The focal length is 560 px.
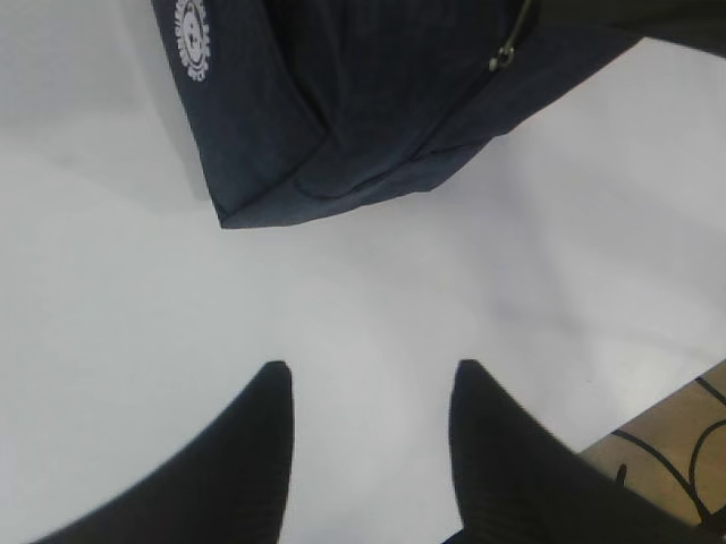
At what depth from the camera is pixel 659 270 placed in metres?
0.365

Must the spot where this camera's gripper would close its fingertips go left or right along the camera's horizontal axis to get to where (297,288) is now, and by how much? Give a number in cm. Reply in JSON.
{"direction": "left", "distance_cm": 3.8}

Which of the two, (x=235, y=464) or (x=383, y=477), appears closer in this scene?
(x=235, y=464)

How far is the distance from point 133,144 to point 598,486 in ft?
0.861

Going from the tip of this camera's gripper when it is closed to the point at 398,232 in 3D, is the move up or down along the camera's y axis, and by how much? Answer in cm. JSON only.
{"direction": "up", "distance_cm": 4.7}

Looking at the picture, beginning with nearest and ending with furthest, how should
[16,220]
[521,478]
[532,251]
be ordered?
[521,478] → [16,220] → [532,251]

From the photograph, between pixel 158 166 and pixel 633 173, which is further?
pixel 633 173

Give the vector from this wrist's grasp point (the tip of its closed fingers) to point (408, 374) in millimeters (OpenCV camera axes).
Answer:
(23, 33, 192)

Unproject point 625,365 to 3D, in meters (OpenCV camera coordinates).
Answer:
(0.166, 0.071, 0.355)

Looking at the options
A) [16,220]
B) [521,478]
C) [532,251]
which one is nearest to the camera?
[521,478]

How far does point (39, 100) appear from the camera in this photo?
0.870 ft

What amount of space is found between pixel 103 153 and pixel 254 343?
119 millimetres

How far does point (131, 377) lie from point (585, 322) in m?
0.262

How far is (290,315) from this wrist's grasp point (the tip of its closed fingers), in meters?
0.180

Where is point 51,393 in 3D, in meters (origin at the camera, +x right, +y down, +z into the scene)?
(-0.145, 0.065, 0.262)

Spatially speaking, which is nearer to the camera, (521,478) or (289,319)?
(521,478)

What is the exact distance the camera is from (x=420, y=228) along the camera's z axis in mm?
317

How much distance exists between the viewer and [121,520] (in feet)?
0.214

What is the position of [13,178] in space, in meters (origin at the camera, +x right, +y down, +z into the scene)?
(-0.162, -0.035, 0.261)

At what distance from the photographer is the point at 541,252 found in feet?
1.114

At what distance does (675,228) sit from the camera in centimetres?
37.0

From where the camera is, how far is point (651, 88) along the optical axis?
1.202 feet

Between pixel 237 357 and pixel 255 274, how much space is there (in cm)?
4.3

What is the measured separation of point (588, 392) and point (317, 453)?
0.172 meters

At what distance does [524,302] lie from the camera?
33.5cm

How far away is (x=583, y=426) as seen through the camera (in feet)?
1.133

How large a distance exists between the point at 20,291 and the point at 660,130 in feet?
1.250
